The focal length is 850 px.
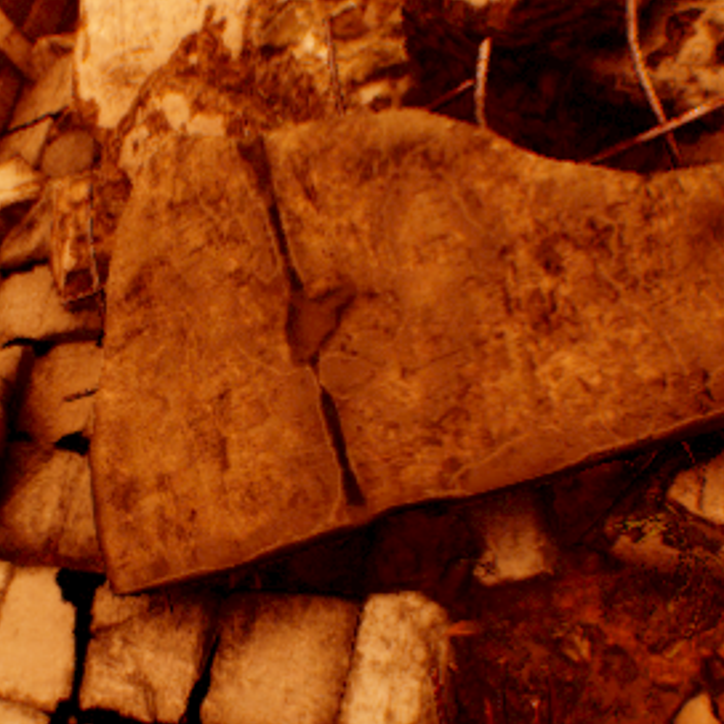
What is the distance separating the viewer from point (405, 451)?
3.51 metres

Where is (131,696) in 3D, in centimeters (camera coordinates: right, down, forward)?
(-118, 173, 410)

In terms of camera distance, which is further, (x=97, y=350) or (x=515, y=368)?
(x=97, y=350)

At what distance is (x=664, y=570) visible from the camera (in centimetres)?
358

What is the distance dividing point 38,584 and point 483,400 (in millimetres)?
3052

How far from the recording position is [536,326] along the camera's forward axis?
136 inches

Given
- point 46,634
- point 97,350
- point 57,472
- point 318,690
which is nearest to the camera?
point 318,690

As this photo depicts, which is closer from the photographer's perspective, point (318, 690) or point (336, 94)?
point (318, 690)

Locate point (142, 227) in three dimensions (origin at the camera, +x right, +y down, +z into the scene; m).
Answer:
(-1.10, -0.65, 4.16)

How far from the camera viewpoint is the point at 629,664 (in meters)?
3.42

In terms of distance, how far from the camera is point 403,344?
3585 millimetres

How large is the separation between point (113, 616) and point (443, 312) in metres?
2.41

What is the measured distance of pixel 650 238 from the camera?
11.0 ft

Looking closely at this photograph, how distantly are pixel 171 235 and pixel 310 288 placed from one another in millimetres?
790

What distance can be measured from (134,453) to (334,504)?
105 centimetres

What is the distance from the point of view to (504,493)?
359cm

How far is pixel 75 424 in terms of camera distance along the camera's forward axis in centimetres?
568

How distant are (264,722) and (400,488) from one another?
50.2 inches

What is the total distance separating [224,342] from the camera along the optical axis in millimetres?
3881

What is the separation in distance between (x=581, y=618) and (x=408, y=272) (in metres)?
1.53

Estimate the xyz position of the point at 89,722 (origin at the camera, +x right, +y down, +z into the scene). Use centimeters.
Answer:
(-142, 190, 411)

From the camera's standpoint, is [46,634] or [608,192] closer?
[608,192]

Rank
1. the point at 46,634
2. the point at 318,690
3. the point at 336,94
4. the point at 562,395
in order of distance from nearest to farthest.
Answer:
the point at 562,395 < the point at 318,690 < the point at 336,94 < the point at 46,634
